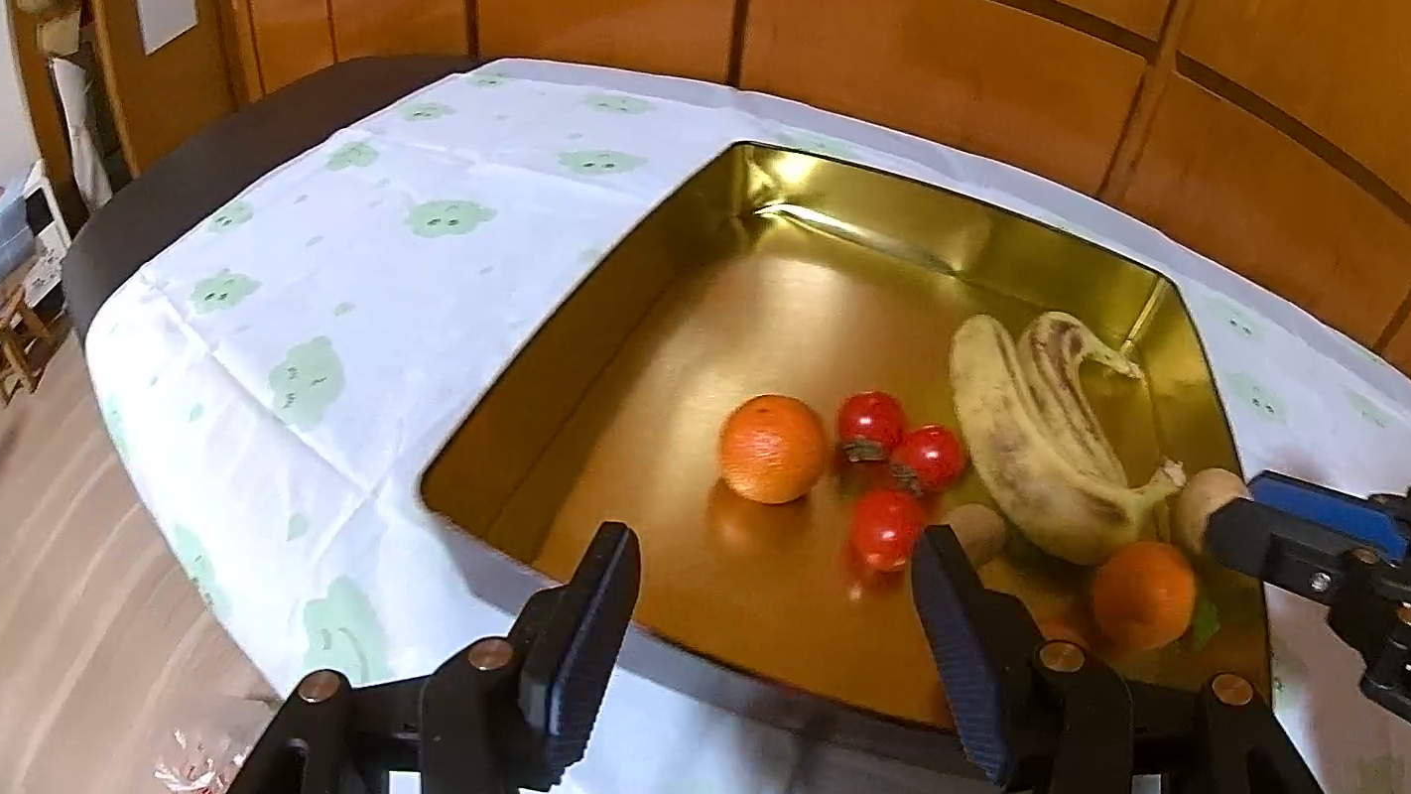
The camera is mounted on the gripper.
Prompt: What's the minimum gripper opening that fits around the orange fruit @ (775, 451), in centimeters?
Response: About 4 cm.

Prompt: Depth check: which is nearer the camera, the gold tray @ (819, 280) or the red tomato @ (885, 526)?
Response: The red tomato.

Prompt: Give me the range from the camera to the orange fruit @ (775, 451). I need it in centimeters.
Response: About 21 cm.

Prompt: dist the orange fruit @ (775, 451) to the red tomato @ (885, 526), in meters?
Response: About 0.05 m.

